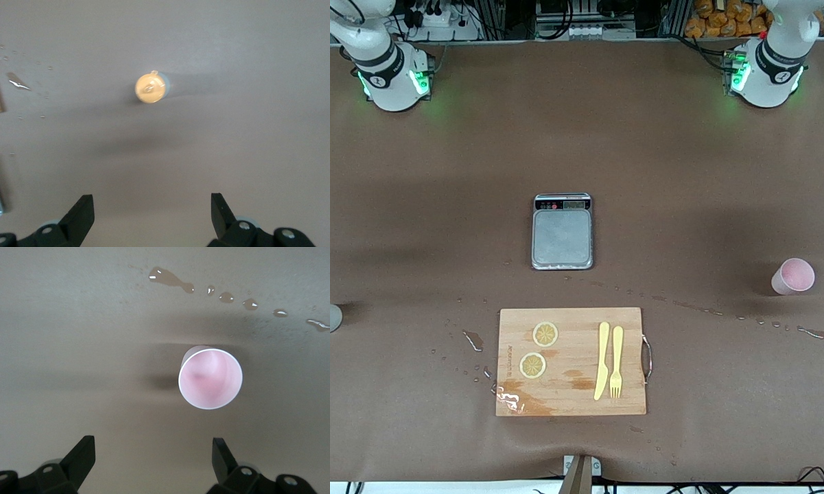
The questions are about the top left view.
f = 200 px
1. Robot, how far are your fingertips from the sauce at x=151, y=87?
229 millimetres
